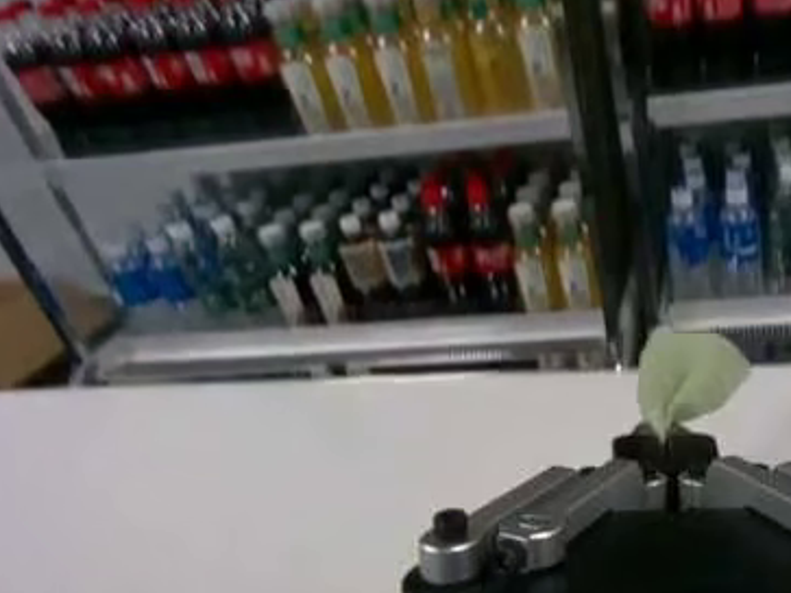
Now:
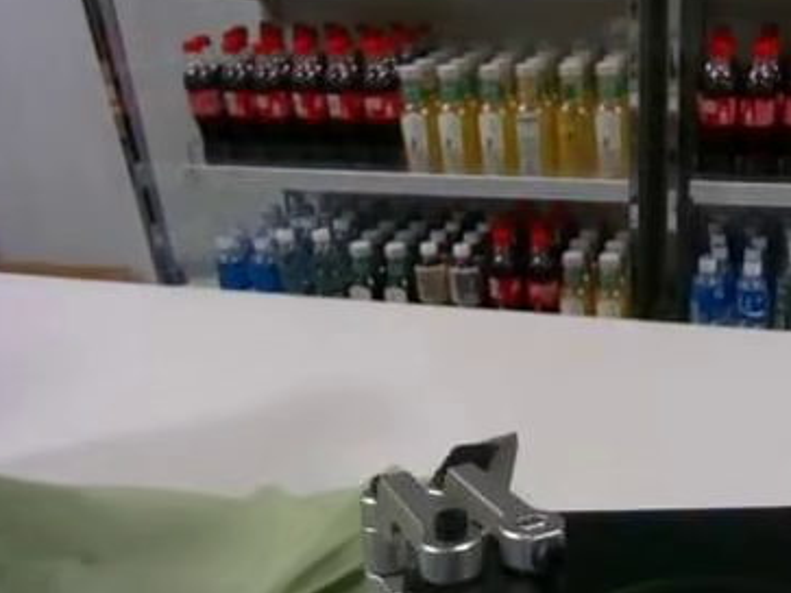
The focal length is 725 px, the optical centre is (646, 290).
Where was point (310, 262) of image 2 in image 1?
[218, 259]
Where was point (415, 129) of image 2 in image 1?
[301, 82]
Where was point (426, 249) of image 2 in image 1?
[346, 226]
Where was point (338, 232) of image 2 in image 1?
[246, 217]
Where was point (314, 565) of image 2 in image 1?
out of view
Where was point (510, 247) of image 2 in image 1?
[446, 209]
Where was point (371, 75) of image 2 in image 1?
[231, 21]
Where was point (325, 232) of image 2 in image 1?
[228, 221]
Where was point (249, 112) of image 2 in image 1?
[96, 89]
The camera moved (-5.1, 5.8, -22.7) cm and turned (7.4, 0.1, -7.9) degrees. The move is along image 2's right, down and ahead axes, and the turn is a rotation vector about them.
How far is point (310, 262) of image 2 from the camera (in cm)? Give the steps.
Same point in image 1: (218, 259)
Lens distortion: small
With the camera's turn undone = (218, 259) rotated by (-7.4, -0.1, 7.9) degrees = (219, 294)
Shift in x = 219 - 310 = -91 px
Pixels from centre = 219 - 646 = -427 px
Depth = (focal length × move right - pixels from centre × move ahead) / shift = (725 × (-5.1) - (-427) × (-22.7)) / (-91) = (-3697.5 - 9692.9) / (-91) = -13390.4 / (-91) = 147.1 cm
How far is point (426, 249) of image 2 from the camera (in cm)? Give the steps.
Same point in image 1: (346, 226)
Lens distortion: small
With the camera's turn undone = (346, 226) rotated by (-7.4, -0.1, 7.9) degrees = (352, 279)
Shift in x = 352 - 426 = -74 px
Pixels from centre = 352 - 646 = -294 px
Depth = (focal length × move right - pixels from centre × move ahead) / shift = (725 × (-5.1) - (-294) × (-22.7)) / (-74) = (-3697.5 - 6673.8) / (-74) = -10371.3 / (-74) = 140.2 cm
